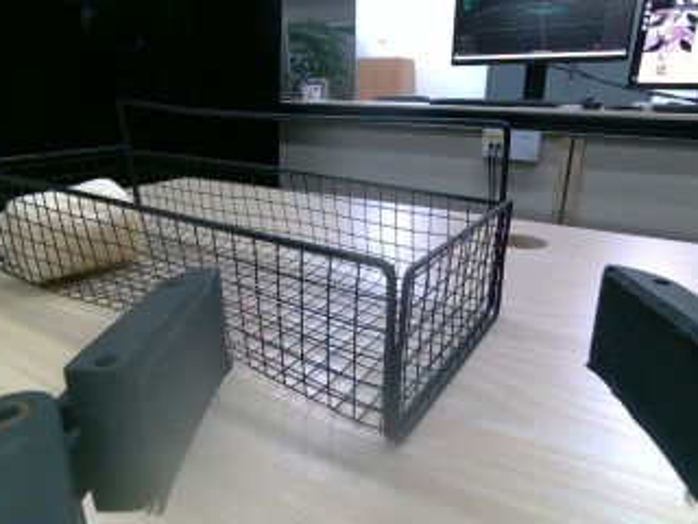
Camera distance of the spot at pixel (590, 121)? Use a full sentence. The spot at pixel (590, 121) has a depth from the camera of 89.6 centimetres.
In this picture, how far from the camera is the spot at pixel (526, 359)? Use a full sentence. The estimated depth of the spot at pixel (526, 359) from the camera is 25.9 centimetres.
How much is the distance from the spot at pixel (251, 477) to the spot at pixel (559, 44)? Use a full sentence. The distance of the spot at pixel (251, 477) from the spot at pixel (559, 44) is about 116.4 centimetres.
Say which is nearer to the lens: the spot at pixel (574, 171) or the spot at pixel (251, 477). Use a full sentence. Weighing the spot at pixel (574, 171) against the spot at pixel (251, 477) for camera distance, the nearer is the spot at pixel (251, 477).
Taking the spot at pixel (688, 204) as the reference, how far behind it is the spot at pixel (559, 44) in depth? Use a full sentence. Along the depth axis, the spot at pixel (559, 44) lies beyond the spot at pixel (688, 204) by 18.7 centimetres.
What's the z-distance of the spot at pixel (461, 149) from the camera? Use a full sentence. Judging by eye, the spot at pixel (461, 149) is 108.5 centimetres from the camera.
